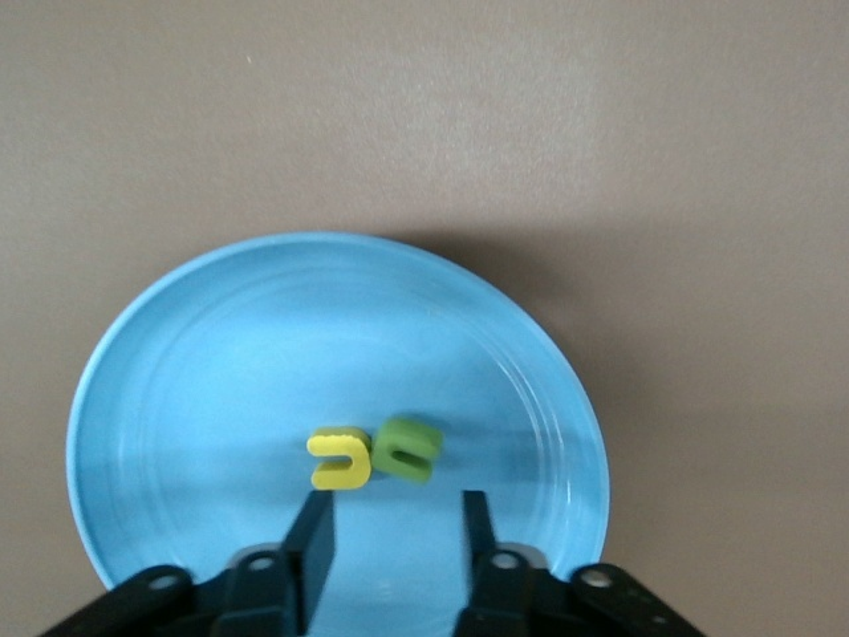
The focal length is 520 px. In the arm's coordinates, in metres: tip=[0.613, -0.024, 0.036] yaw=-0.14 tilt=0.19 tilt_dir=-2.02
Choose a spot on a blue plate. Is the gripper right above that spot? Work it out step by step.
Blue plate: at (272, 339)
Where the gripper would land: (405, 468)
Gap right in the picture ≈ -0.049 m
Gap up in the picture ≈ 0.049 m
Picture right, in the arm's axes = (cos(yaw), sin(yaw)) = (cos(-0.14), sin(-0.14)) = (0.990, -0.140)
Picture up, in the arm's axes = (-sin(yaw), cos(yaw)) = (0.140, 0.990)
Move = gap right × picture right + gap up × picture up = -0.049 × (0.990, -0.140) + 0.049 × (0.140, 0.990) = (-0.042, 0.055) m
Goal = tip + move = (0.613, -0.024) + (-0.042, 0.055) = (0.571, 0.031) m
Length of the move = √((-0.042)² + 0.055²) = 0.069 m
Lined up (within 0.02 m)? 0.069 ≥ 0.02, so no
